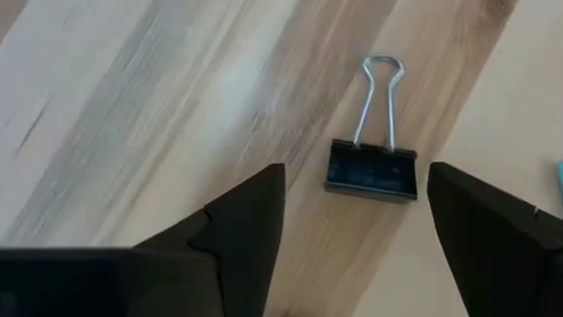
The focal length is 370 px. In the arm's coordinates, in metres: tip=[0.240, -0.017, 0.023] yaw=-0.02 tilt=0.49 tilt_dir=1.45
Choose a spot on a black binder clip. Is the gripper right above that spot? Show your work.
Black binder clip: at (372, 169)
Spot straight below the gripper: (349, 178)
Offset right in the image ≈ 0.009 m
Offset up in the image ≈ 0.003 m
Image right, in the arm's axes = (cos(yaw), sin(yaw)) = (cos(-0.02), sin(-0.02)) = (1.000, -0.020)
Image up, in the arm's axes = (-sin(yaw), cos(yaw)) = (0.020, 1.000)
Move = offset right × image right + offset up × image up = 0.009 × (1.000, -0.020) + 0.003 × (0.020, 1.000) = (0.009, 0.003) m
Target = tip + move = (0.240, -0.017) + (0.009, 0.003) = (0.249, -0.014) m
Length of the move = √(0.009² + 0.003²) = 0.009 m
Lined up (within 0.02 m)? 0.009 < 0.02, so yes
